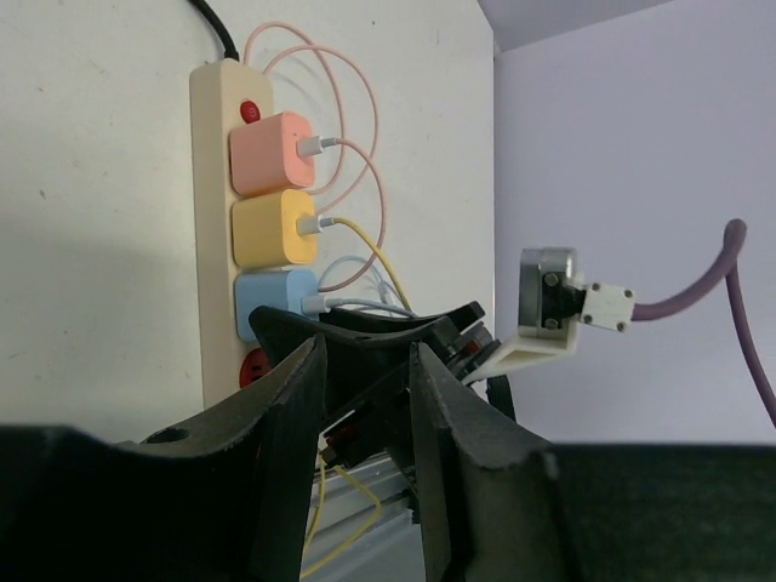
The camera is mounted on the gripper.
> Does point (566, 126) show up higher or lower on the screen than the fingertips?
higher
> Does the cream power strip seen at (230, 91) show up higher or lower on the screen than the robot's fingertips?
higher
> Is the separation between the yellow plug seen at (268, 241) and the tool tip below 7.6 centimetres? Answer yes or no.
no
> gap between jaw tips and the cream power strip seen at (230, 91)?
22.3 centimetres
